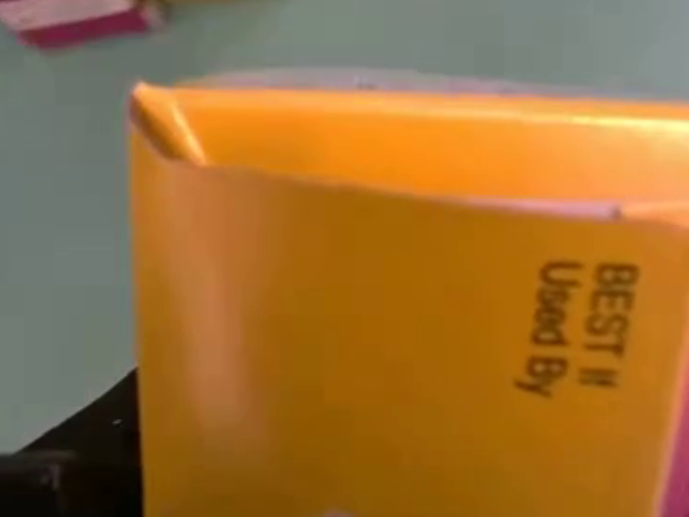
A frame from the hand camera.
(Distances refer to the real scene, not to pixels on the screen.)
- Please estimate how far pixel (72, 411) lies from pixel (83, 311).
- 3.3 cm
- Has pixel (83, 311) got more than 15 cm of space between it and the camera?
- Yes
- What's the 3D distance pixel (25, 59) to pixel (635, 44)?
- 20.0 cm
